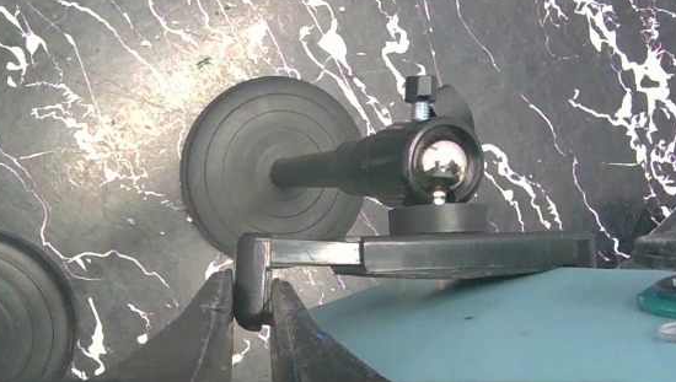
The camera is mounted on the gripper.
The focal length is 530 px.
Need the closer of the surface at column 114, row 245 and the surface at column 568, row 288 to the camera. Tell me briefly.
The surface at column 568, row 288 is closest.
Measure how far the surface at column 16, row 353 and the surface at column 90, row 39 are from each other. Tell me briefly.
Around 176 mm, point to point.
What's the spatial distance between the surface at column 114, row 245 and the surface at column 520, row 177? Tell me briefly.
Close to 270 mm.
is the surface at column 520, row 177 nearer to camera compared to the surface at column 90, row 39
no
What's the range from the camera to the surface at column 302, row 42? Tell me briefly.
Depth: 329 mm.
Compute the depth of the surface at column 16, row 353 in camera coordinates. Tell me briefly.
Estimated at 256 mm.
How far does the surface at column 302, row 42 sit from the surface at column 568, row 288? Tell me briefly.
The distance is about 242 mm.
What distance is the surface at column 63, row 279 from the camera at? Tell me briefly.
About 278 mm from the camera.
